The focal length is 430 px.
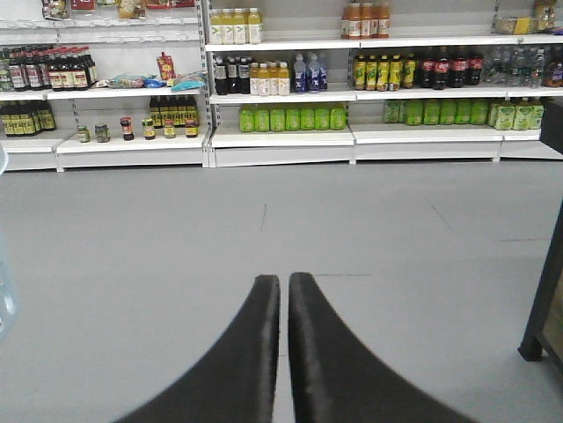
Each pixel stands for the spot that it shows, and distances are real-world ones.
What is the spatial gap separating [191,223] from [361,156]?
119.9cm

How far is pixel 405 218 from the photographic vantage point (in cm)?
212.6

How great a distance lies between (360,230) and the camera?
2.027 meters

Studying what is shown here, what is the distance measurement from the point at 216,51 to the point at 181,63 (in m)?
0.319

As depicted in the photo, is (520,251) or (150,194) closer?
(520,251)

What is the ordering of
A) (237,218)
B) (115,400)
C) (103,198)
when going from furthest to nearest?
(103,198) > (237,218) > (115,400)

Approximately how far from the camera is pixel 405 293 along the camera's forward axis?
161.2 cm

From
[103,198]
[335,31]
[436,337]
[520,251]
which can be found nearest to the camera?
[436,337]

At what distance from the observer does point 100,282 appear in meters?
1.725

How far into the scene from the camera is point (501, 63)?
111.09 inches

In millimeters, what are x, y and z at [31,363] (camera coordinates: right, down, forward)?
(-763, 513, 1358)

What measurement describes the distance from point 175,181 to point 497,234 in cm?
174.2

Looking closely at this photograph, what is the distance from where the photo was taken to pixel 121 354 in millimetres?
1378

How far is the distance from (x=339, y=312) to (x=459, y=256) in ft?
2.058

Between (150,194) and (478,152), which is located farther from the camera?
(478,152)

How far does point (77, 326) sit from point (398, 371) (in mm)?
1060

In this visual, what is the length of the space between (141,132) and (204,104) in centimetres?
45.5

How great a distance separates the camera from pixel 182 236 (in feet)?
6.631

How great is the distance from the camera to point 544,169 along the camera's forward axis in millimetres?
2596

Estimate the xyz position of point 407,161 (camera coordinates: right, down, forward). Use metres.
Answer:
(0.819, -0.226, 2.778)

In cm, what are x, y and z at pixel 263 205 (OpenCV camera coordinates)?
(-8.2, 4.5, 228.3)

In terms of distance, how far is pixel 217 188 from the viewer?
2.502 m

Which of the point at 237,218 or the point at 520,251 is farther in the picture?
the point at 237,218
